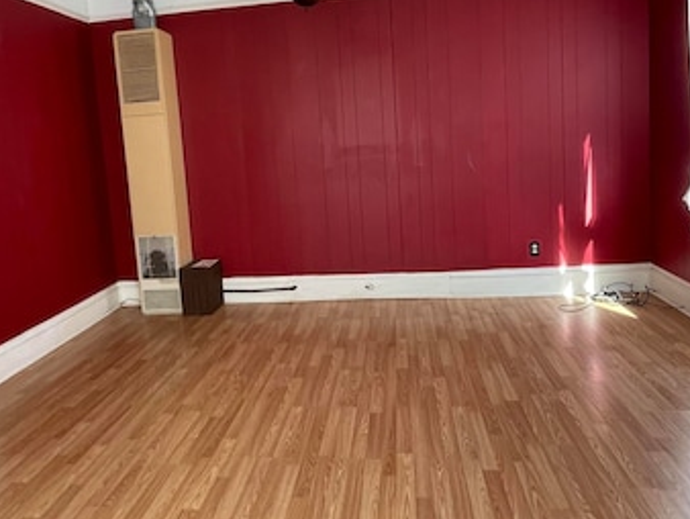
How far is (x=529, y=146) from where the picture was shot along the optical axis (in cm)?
437

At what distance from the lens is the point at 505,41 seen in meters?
4.19

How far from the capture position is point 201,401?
10.1ft

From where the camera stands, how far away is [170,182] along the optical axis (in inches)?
173

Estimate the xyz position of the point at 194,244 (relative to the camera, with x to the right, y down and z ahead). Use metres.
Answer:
(-1.40, -0.18, 4.86)

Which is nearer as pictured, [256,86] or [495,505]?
[495,505]

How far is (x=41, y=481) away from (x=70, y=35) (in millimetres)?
3503

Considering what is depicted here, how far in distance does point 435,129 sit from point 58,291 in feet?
10.8

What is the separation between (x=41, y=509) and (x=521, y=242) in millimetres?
3752

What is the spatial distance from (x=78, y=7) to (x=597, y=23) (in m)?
4.32

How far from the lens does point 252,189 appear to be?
4.68 m

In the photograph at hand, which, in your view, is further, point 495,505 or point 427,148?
point 427,148

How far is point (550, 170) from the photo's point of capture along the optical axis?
4397 millimetres

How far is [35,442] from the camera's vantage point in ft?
8.94

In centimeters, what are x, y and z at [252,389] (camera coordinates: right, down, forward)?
(-55, 73, 319)

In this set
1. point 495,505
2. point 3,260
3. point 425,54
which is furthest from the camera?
point 425,54

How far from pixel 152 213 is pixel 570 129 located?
355 centimetres

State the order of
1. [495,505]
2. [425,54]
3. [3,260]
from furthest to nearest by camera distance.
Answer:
[425,54]
[3,260]
[495,505]

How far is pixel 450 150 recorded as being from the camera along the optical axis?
4.44 m

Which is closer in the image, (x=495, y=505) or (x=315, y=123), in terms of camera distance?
(x=495, y=505)

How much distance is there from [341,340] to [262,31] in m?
2.65

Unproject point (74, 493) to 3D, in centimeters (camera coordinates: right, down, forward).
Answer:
(-115, 96, 232)

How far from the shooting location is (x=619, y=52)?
4.14 metres
